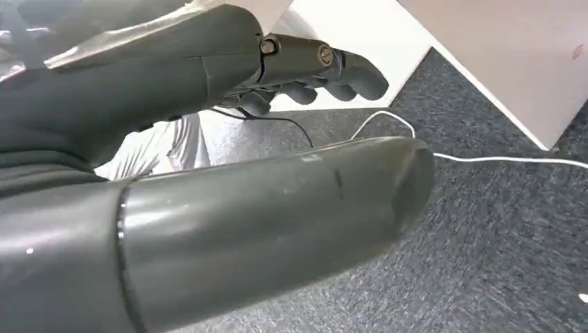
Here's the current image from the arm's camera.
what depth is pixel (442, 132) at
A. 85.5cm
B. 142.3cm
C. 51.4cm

A.

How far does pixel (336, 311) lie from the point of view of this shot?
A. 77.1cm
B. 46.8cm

A.

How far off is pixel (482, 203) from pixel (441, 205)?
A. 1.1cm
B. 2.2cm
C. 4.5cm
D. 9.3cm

D.

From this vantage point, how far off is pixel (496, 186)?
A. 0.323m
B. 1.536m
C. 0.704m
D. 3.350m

C.

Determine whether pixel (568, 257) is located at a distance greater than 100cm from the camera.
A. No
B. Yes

A.

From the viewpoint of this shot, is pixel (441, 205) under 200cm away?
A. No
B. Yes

B.

